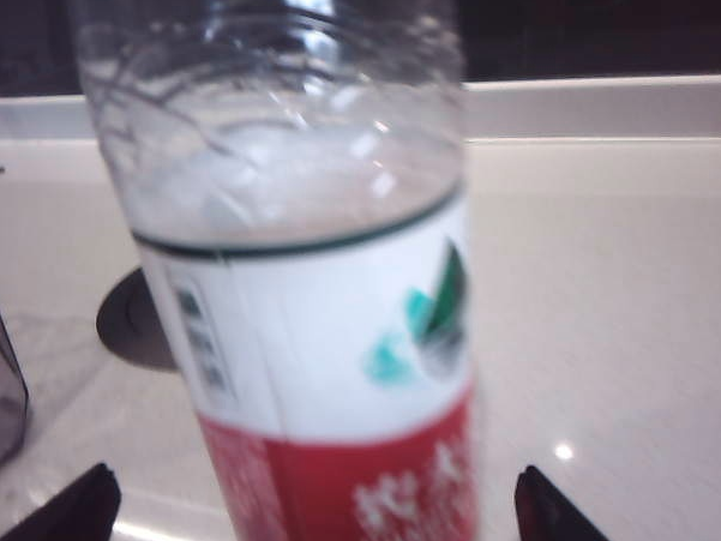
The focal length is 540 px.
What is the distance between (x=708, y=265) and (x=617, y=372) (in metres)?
0.129

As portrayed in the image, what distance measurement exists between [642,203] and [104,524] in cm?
41.2

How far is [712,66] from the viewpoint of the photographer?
491mm

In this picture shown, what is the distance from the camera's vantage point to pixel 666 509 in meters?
0.180

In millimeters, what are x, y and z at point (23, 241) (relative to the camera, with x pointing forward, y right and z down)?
(426, -259, -22)

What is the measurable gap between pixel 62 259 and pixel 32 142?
41.7 cm

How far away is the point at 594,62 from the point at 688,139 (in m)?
0.113

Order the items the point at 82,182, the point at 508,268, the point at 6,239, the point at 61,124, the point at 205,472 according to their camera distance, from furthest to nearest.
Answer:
the point at 61,124 > the point at 82,182 > the point at 6,239 > the point at 508,268 > the point at 205,472

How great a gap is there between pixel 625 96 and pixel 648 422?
389 millimetres

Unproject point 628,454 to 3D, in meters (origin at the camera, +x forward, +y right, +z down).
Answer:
(0.202, 0.100, 0.068)

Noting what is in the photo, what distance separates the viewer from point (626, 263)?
0.329 metres

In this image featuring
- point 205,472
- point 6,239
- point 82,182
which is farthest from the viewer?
point 82,182

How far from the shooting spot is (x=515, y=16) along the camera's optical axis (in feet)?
1.680

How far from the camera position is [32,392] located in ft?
0.853

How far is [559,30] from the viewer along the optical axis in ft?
1.668

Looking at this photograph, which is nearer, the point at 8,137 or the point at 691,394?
the point at 691,394

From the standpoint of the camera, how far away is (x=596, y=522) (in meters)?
0.178

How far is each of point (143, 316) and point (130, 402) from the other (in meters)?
0.072

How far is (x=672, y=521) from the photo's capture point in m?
0.176

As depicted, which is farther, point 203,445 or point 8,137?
point 8,137

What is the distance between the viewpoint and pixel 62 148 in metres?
0.688

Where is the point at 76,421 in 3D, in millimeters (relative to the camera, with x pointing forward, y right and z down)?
(240, -123, 66)
